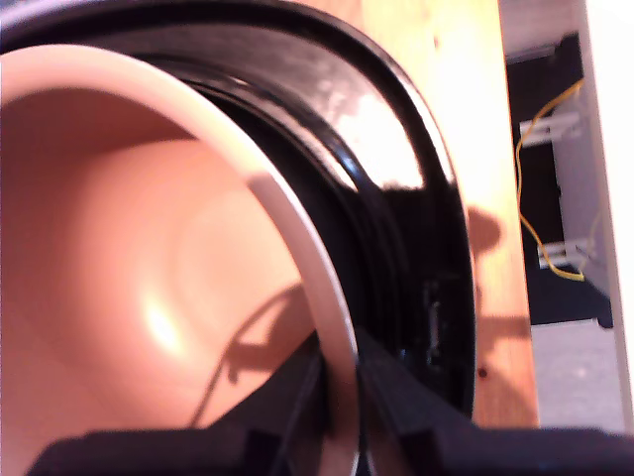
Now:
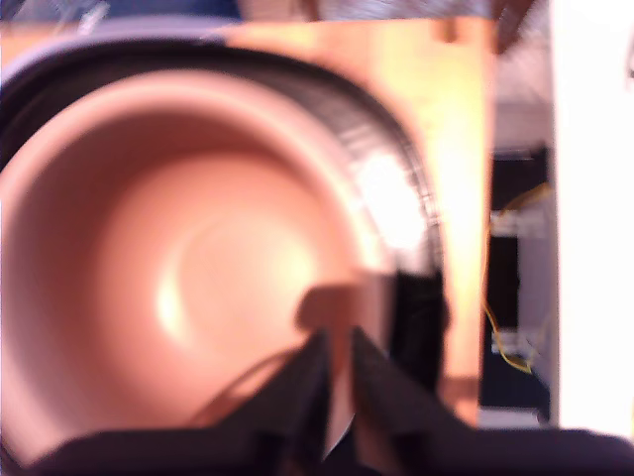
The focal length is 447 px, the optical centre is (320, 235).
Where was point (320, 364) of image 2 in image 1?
on the gripper
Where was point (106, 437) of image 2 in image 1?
on the gripper
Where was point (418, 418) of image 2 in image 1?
on the gripper
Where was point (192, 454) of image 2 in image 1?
on the gripper
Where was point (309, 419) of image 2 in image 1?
on the gripper
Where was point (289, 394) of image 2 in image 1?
on the gripper
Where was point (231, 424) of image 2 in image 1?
on the gripper
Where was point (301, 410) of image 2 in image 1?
on the gripper
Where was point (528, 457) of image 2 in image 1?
on the gripper
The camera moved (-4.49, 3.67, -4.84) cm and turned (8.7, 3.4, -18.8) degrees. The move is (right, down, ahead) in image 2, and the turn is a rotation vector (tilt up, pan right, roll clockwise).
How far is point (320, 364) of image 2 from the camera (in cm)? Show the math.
In image 1: it moves with the camera, so can't triangulate
Estimated depth ≈ 10.5 cm
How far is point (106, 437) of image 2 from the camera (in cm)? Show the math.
In image 1: it moves with the camera, so can't triangulate
Estimated depth ≈ 5.8 cm
